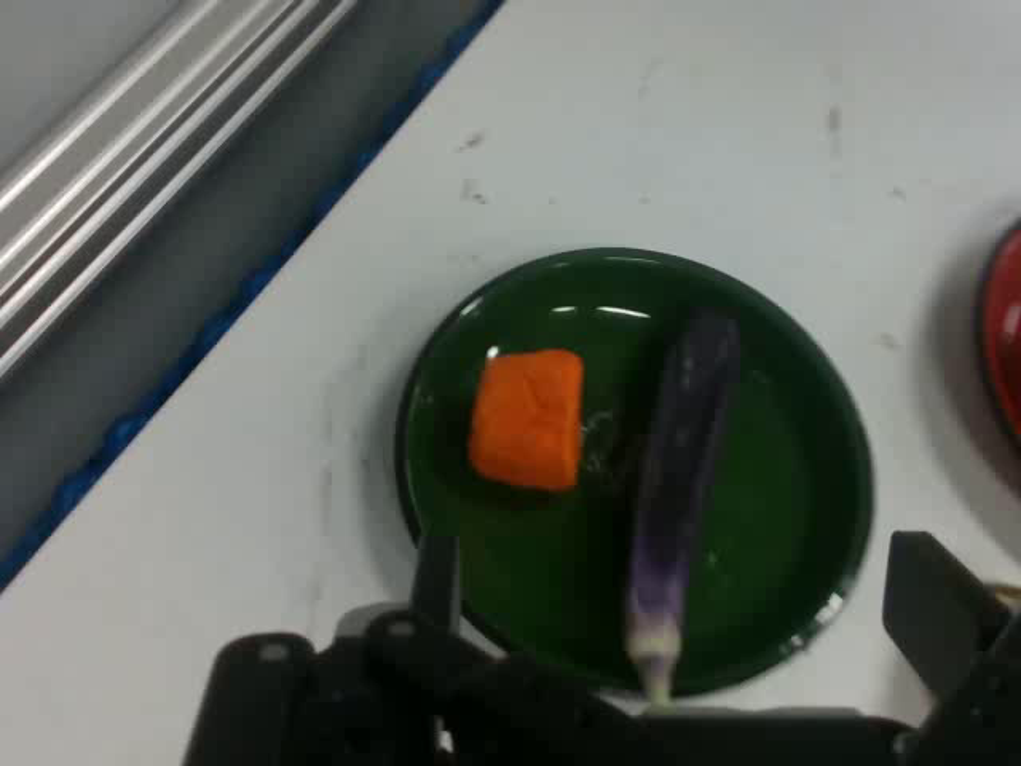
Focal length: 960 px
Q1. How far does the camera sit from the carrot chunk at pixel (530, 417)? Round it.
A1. approx. 43 cm

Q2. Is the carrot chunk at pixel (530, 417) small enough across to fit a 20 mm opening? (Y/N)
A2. N

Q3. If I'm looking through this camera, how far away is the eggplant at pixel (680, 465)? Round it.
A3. approx. 44 cm

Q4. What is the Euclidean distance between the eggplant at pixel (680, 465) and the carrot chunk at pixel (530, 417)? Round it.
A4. approx. 7 cm

